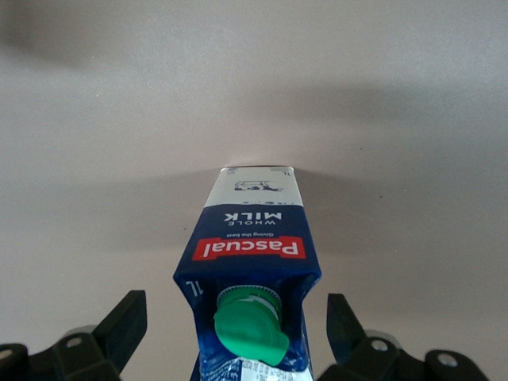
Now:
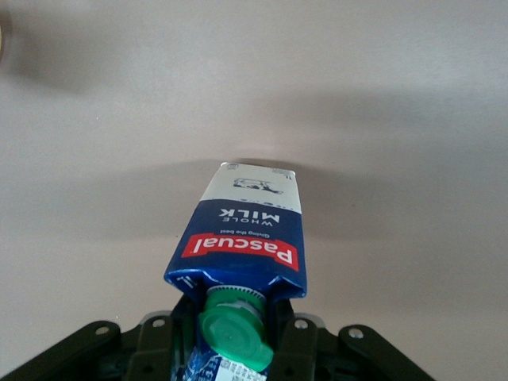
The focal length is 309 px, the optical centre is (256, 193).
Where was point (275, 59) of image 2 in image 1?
[300, 28]
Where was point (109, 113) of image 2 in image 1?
[110, 90]
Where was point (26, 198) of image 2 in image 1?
[20, 184]
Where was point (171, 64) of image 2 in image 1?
[181, 34]
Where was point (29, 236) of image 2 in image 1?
[24, 226]
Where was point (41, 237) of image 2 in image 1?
[37, 227]
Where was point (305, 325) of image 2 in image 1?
on the gripper
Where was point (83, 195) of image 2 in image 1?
[82, 182]
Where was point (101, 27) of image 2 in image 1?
out of view
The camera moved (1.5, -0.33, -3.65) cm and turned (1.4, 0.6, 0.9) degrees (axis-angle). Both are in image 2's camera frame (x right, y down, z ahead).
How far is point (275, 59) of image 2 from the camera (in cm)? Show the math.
In image 1: (300, 28)
Lens distortion: small
Corrected for the turn = (300, 28) rotated by (-1.4, -0.6, -0.9) degrees = (294, 37)
Shift in y = 37 - 59 = -22 px
Pixels from centre = 37 - 193 = -156 px
Depth = (focal length * move down - pixels from centre * move ahead) / shift = (309 * (-0.33) - (-156) * (-3.65)) / (-22) = (-101.97 - 569.4) / (-22) = -671.37 / (-22) = 30.5 cm
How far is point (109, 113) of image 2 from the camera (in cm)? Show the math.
In image 1: (110, 90)
Lens distortion: small
Corrected for the turn = (110, 90) rotated by (-1.4, -0.6, -0.9) degrees = (106, 100)
Shift in y = 100 - 113 = -13 px
Pixels from centre = 100 - 193 = -93 px
Depth = (focal length * move down - pixels from centre * move ahead) / shift = (309 * (-0.33) - (-93) * (-3.65)) / (-13) = (-101.97 - 339.45) / (-13) = -441.42 / (-13) = 34.0 cm
